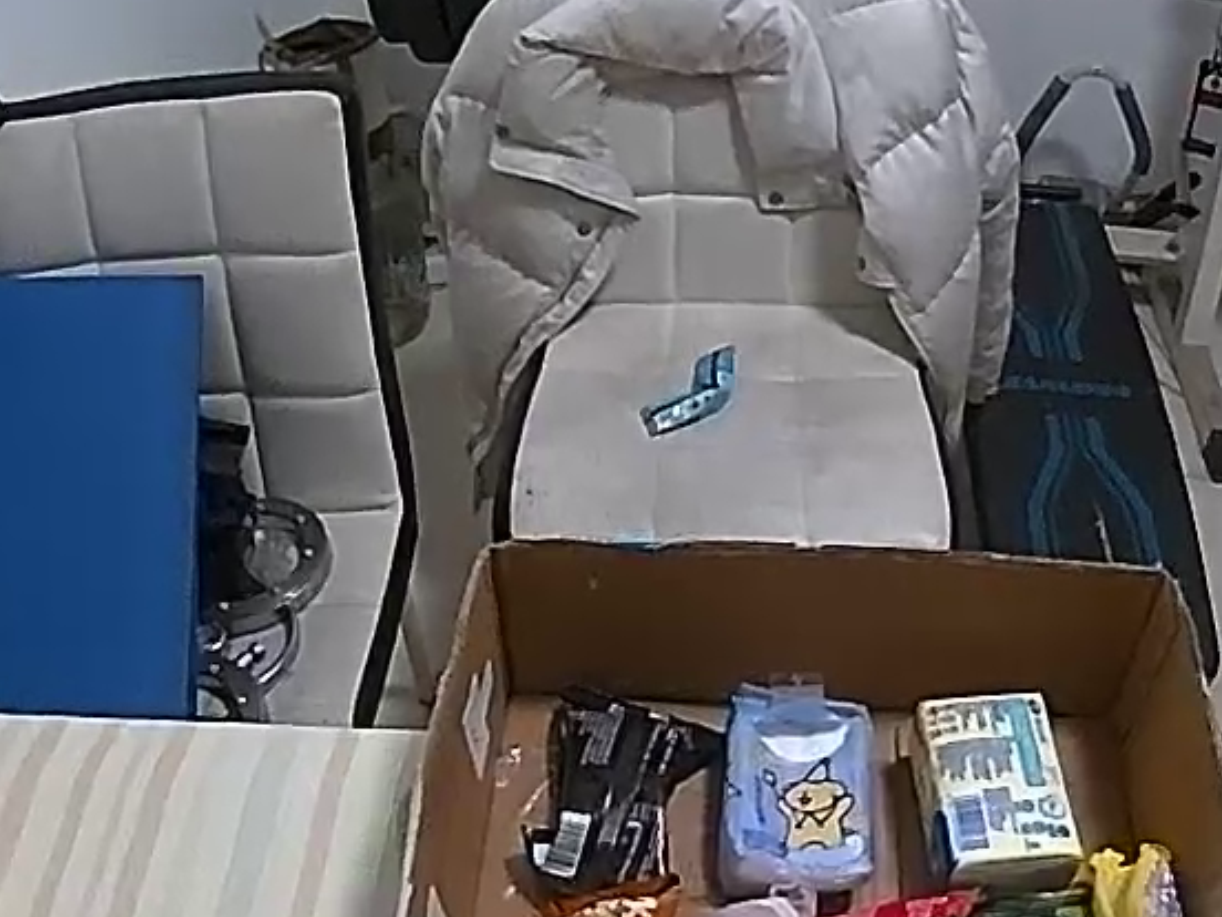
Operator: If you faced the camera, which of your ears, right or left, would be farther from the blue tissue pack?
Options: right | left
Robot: right
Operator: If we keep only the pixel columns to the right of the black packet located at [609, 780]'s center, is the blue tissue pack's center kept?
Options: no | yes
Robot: yes
